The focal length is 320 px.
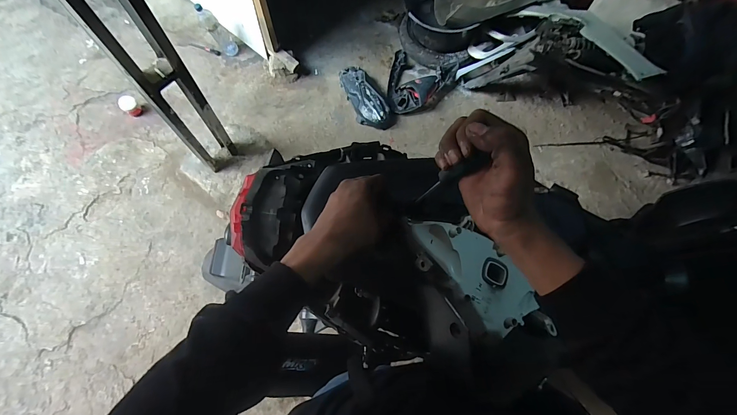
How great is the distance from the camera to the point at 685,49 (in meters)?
1.123

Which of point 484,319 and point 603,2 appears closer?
point 484,319

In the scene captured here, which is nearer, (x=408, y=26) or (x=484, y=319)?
(x=484, y=319)

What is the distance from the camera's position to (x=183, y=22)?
1.879 meters

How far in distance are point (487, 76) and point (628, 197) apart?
870 mm

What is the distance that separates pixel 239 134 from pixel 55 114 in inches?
36.93

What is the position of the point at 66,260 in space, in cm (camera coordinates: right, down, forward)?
(-126.5, 22.4, 135.7)

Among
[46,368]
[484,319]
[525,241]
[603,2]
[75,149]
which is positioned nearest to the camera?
[525,241]

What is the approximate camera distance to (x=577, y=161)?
1.567 metres

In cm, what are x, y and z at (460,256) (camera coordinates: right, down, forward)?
(11.5, 6.1, 40.4)

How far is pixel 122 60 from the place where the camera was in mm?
857

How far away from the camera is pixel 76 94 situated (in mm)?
1634

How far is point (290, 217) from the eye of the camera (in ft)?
1.597

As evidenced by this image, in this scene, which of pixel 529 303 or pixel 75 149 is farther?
pixel 75 149

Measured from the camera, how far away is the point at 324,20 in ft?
5.886

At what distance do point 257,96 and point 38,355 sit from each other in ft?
4.584

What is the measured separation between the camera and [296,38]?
5.768ft

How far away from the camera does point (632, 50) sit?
3.976ft

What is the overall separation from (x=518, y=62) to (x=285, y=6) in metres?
1.189

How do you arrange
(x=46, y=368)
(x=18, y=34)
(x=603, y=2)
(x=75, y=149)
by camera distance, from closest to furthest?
(x=46, y=368)
(x=603, y=2)
(x=75, y=149)
(x=18, y=34)

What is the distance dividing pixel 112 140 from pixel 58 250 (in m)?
0.563

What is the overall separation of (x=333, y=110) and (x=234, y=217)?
131.5 centimetres

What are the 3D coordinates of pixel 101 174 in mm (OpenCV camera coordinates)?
(-1235, -151, 1497)
